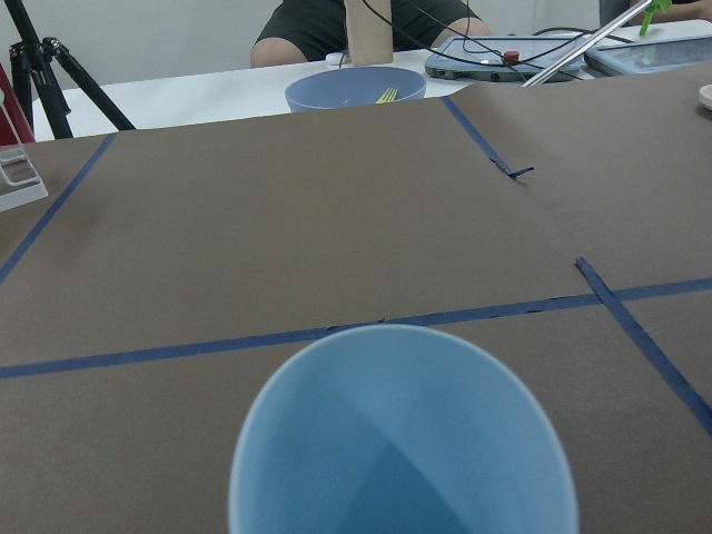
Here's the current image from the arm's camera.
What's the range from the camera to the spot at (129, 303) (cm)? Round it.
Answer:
34
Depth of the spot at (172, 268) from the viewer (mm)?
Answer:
370
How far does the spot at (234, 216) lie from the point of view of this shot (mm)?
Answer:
426
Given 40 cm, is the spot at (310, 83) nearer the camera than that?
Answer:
No.
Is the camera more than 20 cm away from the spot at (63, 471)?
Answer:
Yes.
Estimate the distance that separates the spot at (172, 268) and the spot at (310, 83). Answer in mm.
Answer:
481
